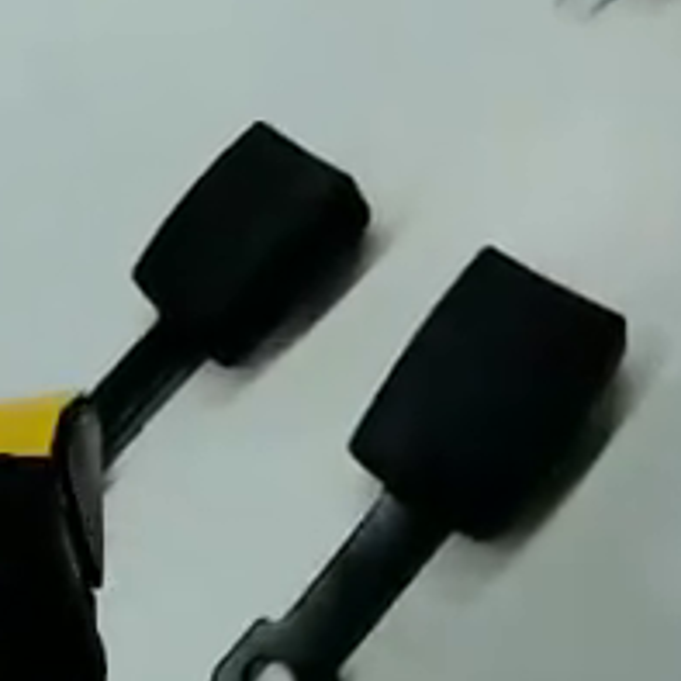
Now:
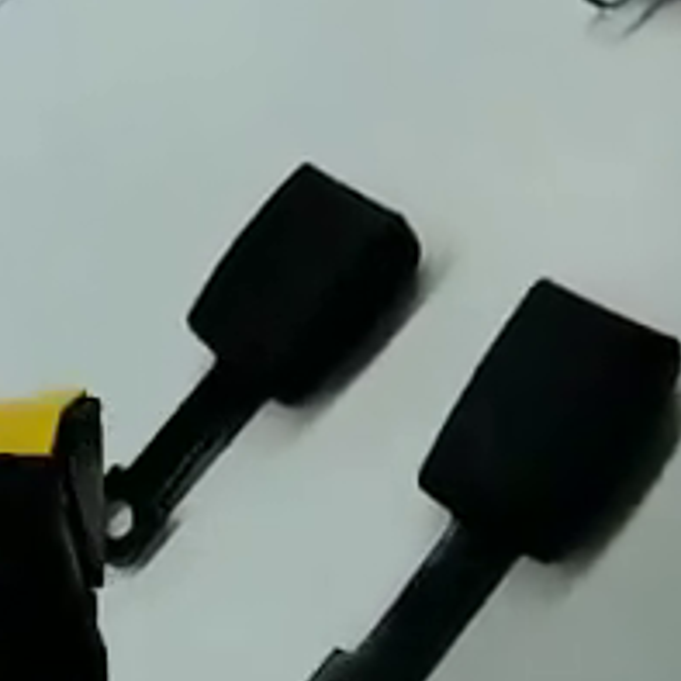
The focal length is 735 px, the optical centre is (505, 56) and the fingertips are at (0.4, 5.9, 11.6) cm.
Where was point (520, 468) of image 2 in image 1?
[455, 441]
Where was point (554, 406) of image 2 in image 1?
[493, 379]
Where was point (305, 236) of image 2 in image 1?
[253, 194]
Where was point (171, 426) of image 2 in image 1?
[110, 382]
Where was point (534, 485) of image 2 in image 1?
[468, 460]
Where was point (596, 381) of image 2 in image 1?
[537, 356]
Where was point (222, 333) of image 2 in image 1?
[166, 289]
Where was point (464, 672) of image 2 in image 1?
[391, 648]
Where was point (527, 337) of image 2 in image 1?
[468, 305]
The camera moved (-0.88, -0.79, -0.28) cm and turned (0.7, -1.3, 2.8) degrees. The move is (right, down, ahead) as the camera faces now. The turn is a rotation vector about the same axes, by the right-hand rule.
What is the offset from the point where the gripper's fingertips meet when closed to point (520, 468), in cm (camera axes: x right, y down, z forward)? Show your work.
Match in image 1: (455, 441)
Lens distortion: too large to triangulate
Estimated depth ≈ 17.4 cm
Right of the camera ≈ 0.4 cm
Down from the camera ≈ 11.0 cm
Offset = (right, down, depth) − fingertips = (0.4, 11.0, 17.4) − (0.4, 5.9, 11.6) = (0.0, 5.1, 5.8) cm
If I closed now, would that point be between the fingertips? no
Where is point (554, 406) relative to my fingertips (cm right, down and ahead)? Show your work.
Match in image 1: (493, 379)
Lens distortion: too large to triangulate
Estimated depth ≈ 18.4 cm
Right of the camera ≈ 1.3 cm
Down from the camera ≈ 9.5 cm
Offset = (right, down, depth) − fingertips = (1.3, 9.5, 18.4) − (0.4, 5.9, 11.6) = (0.9, 3.6, 6.8) cm
If I closed now, would that point be between the fingertips? no
